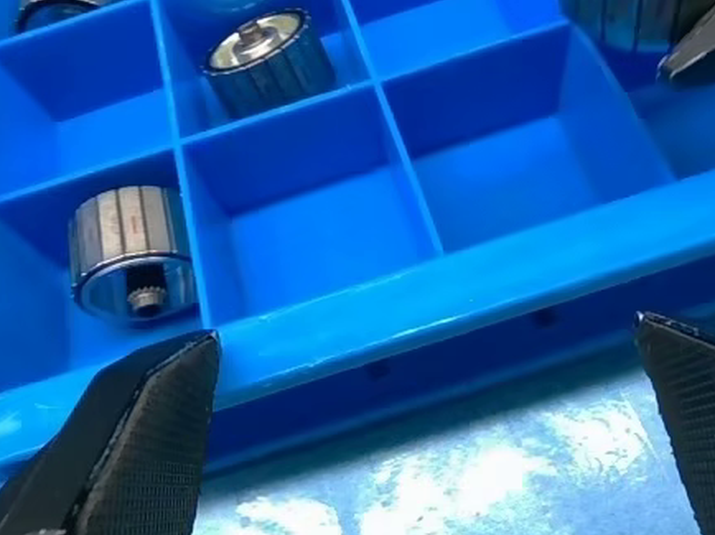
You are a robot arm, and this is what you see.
Prompt: which one closer to camera, pixel (666, 23) or pixel (79, 269)?
A. pixel (79, 269)
B. pixel (666, 23)
Response: B

Prompt: Am I right that pixel (328, 334) is closer to the camera than pixel (266, 37), or not?
A. Yes
B. No
Response: A

Prompt: From the camera's point of view, is pixel (45, 474) or pixel (551, 534) farther away?
A. pixel (45, 474)
B. pixel (551, 534)
Response: B

Prompt: If I'm looking through this camera, how far away is pixel (692, 61)?
A. 23.9cm
B. 5.2cm
C. 11.1cm
D. 51.2cm
Response: C

